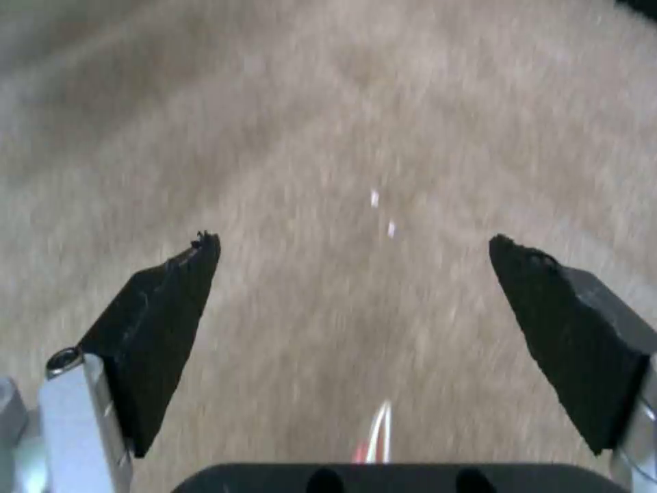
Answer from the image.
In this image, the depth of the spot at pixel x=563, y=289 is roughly 3 in.
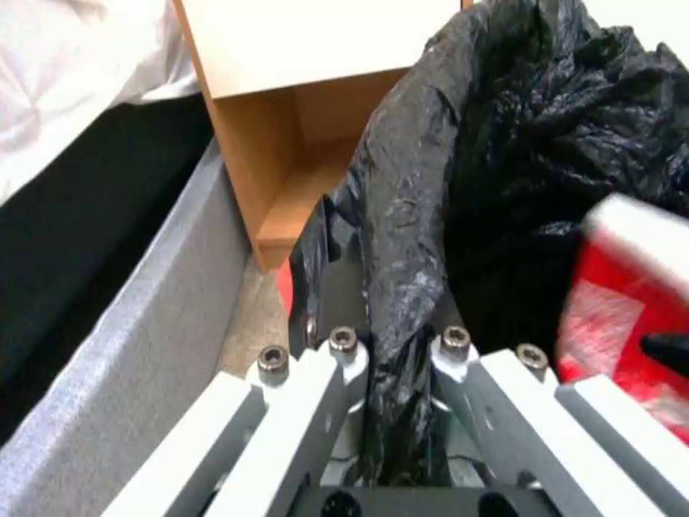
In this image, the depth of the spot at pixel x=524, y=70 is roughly 7 in.
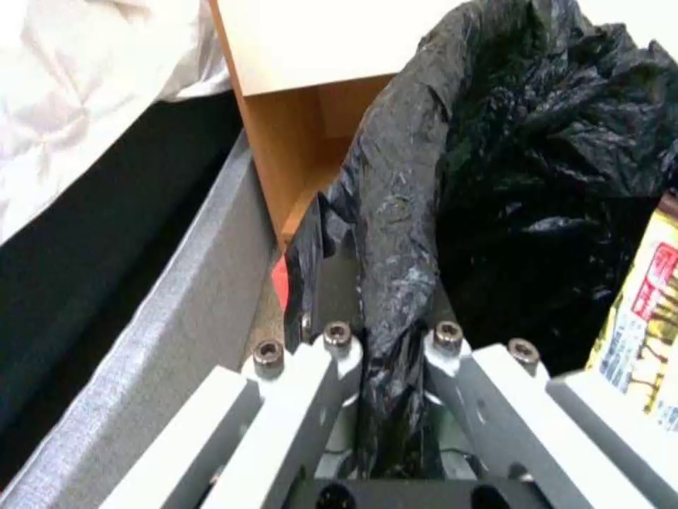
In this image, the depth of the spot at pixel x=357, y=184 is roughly 5 in.
